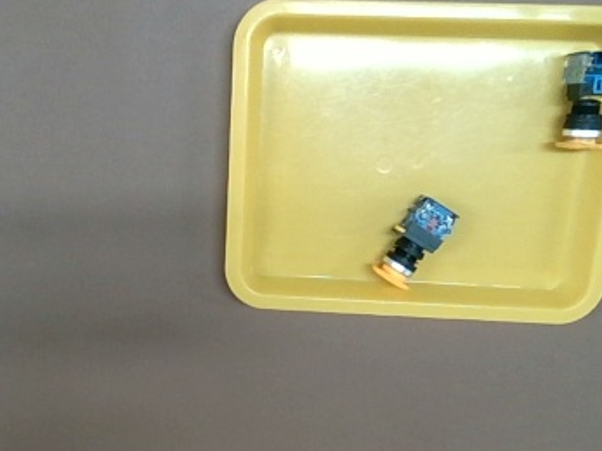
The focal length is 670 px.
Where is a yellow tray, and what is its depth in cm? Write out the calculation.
Position in the image: (372, 106)
Endpoints: (430, 316), (444, 4)
Size in the image = sqrt((444 - 430)^2 + (316 - 4)^2) = 312 px
Real size ≈ 26.2 cm
Depth = focal length * real size / size in the image = 670 * 26.2 / 312 = 56.3 cm
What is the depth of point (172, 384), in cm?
66.5
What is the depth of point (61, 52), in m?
0.591
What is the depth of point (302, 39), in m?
0.571
